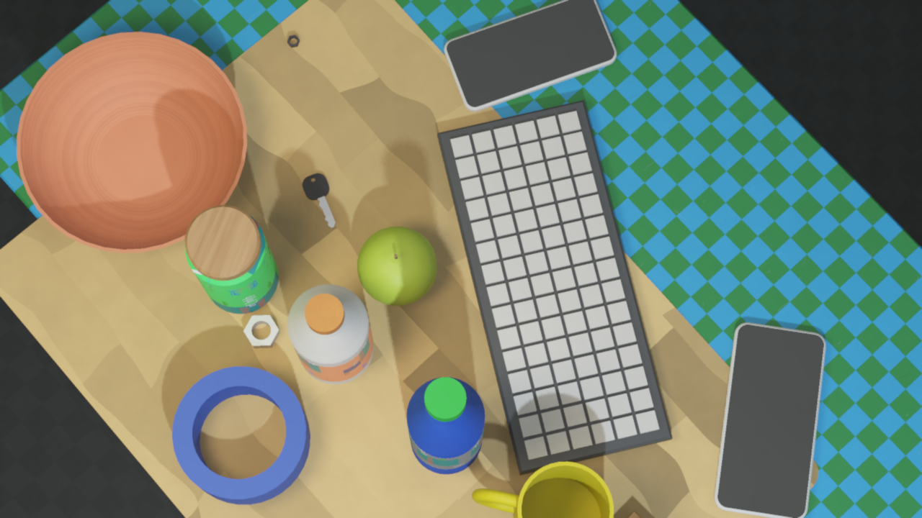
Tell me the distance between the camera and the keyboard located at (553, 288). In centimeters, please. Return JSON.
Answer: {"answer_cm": 159}
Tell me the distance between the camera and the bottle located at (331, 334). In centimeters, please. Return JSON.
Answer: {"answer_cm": 146}
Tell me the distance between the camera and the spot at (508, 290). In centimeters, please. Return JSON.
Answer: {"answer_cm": 159}
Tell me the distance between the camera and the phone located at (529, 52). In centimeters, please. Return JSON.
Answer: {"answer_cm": 164}
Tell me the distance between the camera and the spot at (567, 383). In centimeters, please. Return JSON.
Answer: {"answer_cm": 157}
